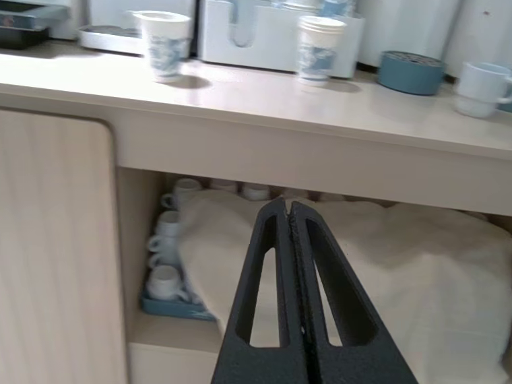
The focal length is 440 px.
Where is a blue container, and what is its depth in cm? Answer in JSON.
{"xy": [409, 71], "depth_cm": 77.4}
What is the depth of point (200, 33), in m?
0.773
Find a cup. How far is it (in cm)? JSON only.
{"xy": [488, 78], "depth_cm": 67.3}
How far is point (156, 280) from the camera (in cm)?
91.7
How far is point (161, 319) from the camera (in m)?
0.924
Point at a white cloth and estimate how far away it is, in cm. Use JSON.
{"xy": [430, 255], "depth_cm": 86.4}
